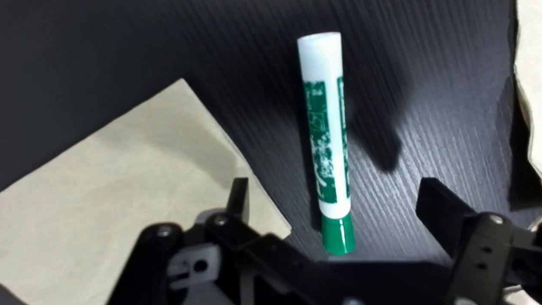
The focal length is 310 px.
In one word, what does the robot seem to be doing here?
Grasping

How far does the camera sit from the dark table at (x=450, y=102) (m)? Reply in plain English.
Estimated at 0.161m.

Is the surface at (x=423, y=141) nearer to the point the photo was taken from than the surface at (x=472, y=17)? Return a boolean.
False

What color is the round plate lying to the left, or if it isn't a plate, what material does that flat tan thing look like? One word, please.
Paper

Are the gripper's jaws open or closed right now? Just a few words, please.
Open, jaws spread apart

